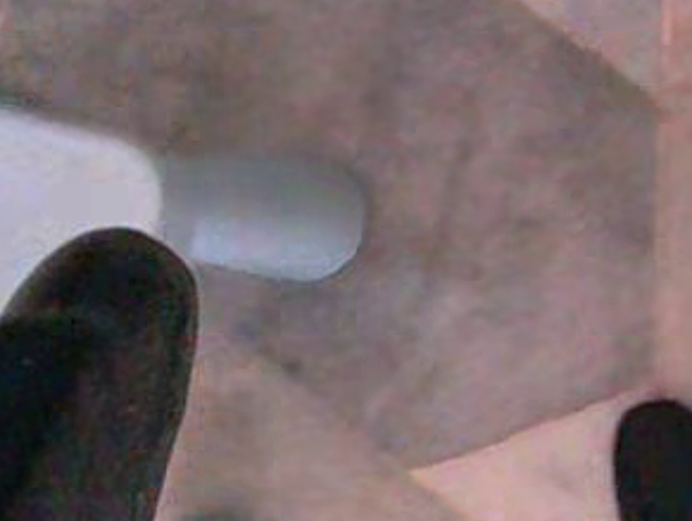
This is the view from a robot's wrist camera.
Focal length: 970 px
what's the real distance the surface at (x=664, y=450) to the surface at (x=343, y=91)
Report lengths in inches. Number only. 13.0
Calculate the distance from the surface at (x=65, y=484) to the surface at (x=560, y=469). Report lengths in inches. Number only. 24.2
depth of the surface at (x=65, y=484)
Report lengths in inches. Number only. 2.8
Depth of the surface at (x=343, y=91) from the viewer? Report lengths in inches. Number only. 27.3
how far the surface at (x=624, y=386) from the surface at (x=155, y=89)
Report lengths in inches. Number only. 15.8
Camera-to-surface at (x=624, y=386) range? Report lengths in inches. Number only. 25.2
